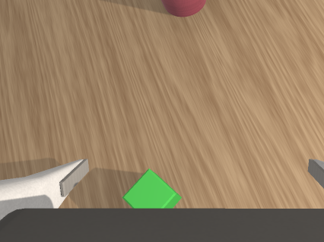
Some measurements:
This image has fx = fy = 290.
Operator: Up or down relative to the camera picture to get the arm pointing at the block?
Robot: Down.
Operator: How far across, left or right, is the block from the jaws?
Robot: Best guess: 3.3 cm left.
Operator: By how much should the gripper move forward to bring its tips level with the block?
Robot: Approximately 5.6 cm.
